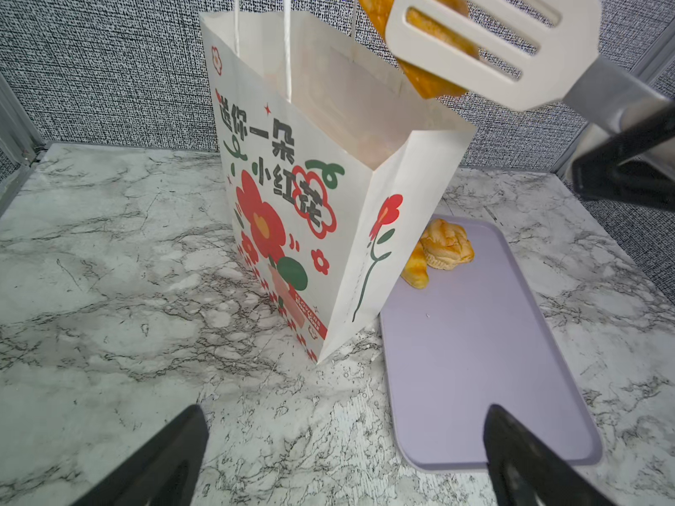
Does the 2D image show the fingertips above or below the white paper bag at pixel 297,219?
The fingertips appear below the white paper bag at pixel 297,219 in the 2D image.

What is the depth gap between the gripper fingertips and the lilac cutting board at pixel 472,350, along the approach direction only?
About 9.4 in.

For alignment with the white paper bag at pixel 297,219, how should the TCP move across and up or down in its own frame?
1.3 in left and 0.5 in up to line up with the white paper bag at pixel 297,219.

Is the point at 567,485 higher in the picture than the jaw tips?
No.

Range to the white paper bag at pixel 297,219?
Maybe 9.0 in.

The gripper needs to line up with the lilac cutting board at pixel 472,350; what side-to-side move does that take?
Close to 7.3 in right.

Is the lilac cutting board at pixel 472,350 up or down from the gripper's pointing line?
In the gripper's frame, the vertical direction toward the lilac cutting board at pixel 472,350 is down.

